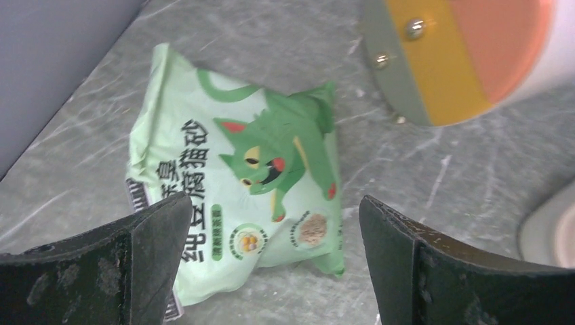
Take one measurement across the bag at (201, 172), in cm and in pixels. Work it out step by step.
True size: about 22.5 cm
Endpoints: (127, 178), (337, 163)
Size in pixels = sqrt((337 - 127)^2 + (178 - 163)^2) = 211 px
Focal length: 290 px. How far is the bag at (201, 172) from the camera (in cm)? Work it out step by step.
Distance from the camera = focal length * true size / size in pixels = 290 * 22.5 / 211 = 30.9 cm
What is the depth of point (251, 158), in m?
0.300
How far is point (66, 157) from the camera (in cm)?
35.5
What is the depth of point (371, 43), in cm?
41.7
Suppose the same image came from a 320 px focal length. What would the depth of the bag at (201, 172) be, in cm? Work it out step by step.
Distance from the camera = focal length * true size / size in pixels = 320 * 22.5 / 211 = 34.1 cm
